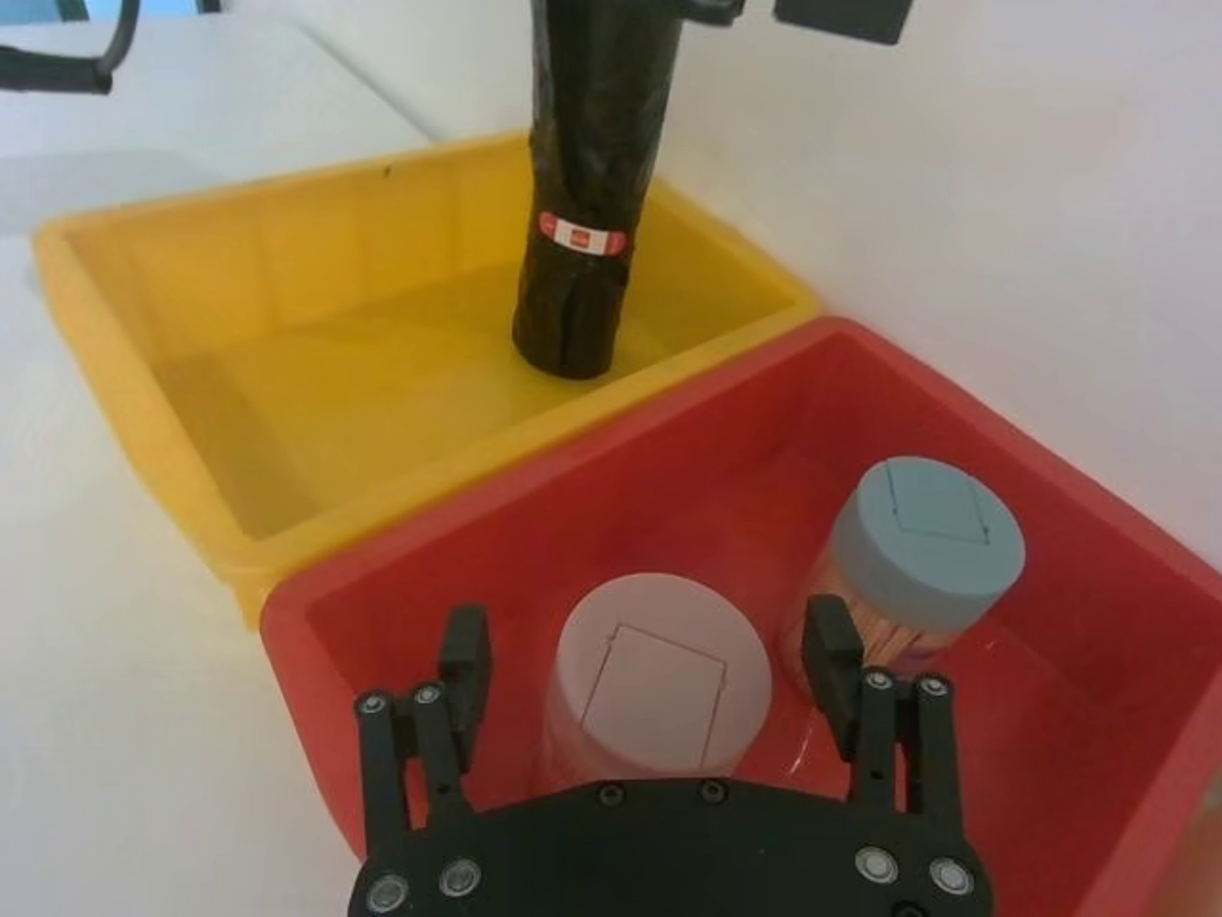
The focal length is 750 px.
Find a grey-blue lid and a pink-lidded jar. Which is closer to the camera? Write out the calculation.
Grey-blue lid: at (925, 537), depth ≈ 19.7 cm
Pink-lidded jar: at (659, 677), depth ≈ 16.0 cm
Depths: 16.0 < 19.7
Closer: pink-lidded jar
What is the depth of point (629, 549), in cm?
27.3
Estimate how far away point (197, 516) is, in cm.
18.9
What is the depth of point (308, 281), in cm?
32.1
